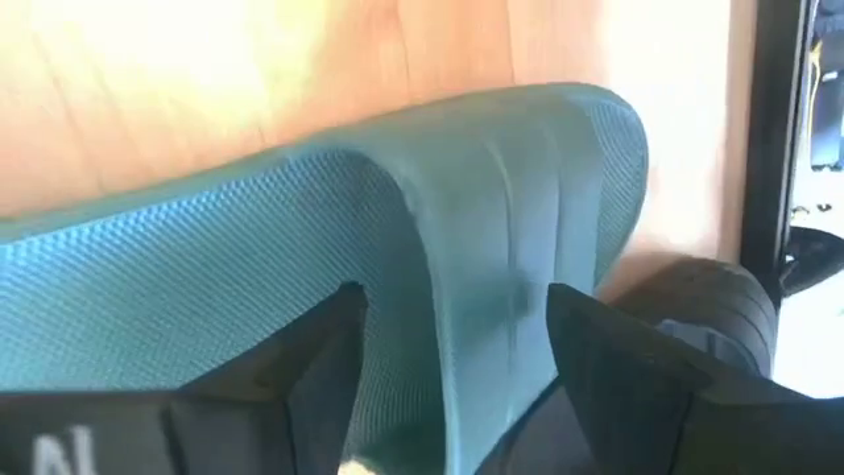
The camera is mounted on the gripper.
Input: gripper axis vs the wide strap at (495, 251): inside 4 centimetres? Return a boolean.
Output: true
